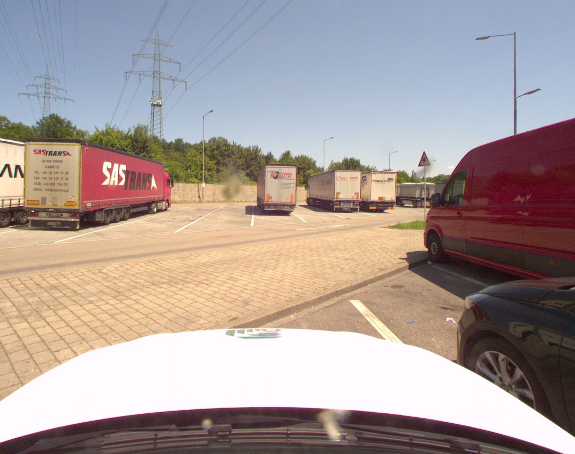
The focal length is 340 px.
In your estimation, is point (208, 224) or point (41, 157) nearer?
point (41, 157)

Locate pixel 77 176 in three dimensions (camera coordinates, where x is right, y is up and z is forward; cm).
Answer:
(-906, 210, 1368)

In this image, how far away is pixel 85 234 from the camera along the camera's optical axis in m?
13.6

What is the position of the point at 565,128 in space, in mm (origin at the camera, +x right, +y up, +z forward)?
(3604, 1302, 4874)

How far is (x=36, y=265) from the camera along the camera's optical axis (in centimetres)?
717

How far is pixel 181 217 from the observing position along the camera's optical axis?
73.6 ft

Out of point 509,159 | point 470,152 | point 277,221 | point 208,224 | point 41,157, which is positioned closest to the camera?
point 509,159

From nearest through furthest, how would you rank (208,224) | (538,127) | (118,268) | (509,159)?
1. (538,127)
2. (509,159)
3. (118,268)
4. (208,224)

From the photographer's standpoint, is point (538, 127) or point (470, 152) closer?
point (538, 127)

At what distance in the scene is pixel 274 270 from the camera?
22.1 ft

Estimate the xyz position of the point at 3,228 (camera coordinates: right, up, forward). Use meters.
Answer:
(-13.25, -0.09, 14.63)

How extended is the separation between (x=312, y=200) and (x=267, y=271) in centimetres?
3778

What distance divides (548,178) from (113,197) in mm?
17928

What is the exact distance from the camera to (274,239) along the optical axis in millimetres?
12289

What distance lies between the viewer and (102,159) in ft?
52.2

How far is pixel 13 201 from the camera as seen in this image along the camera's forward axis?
15.0m

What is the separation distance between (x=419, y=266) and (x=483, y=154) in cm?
266

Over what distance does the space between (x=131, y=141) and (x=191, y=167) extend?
392 inches

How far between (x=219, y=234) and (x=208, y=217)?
984 centimetres

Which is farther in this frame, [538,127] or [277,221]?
[277,221]

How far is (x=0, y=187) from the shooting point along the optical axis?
14085 millimetres

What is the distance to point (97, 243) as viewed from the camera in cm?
1143

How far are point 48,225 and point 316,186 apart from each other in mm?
30572
